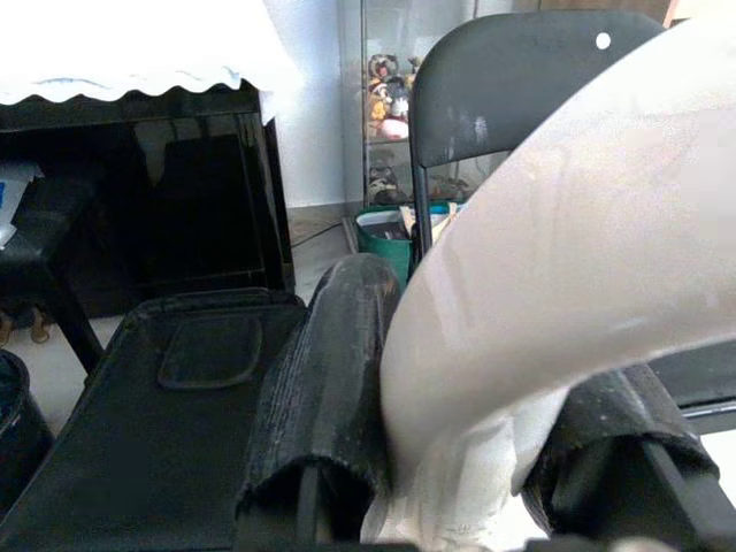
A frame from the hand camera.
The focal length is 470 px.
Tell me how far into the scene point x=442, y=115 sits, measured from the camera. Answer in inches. roughly 24.5 in
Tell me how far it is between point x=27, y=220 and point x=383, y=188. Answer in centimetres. roughly 77.7 cm
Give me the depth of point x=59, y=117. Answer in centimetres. roughly 62.3 cm
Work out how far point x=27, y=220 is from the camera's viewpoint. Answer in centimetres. roughly 71.4 cm
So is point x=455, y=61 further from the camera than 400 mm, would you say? yep
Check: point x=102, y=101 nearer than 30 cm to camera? nope
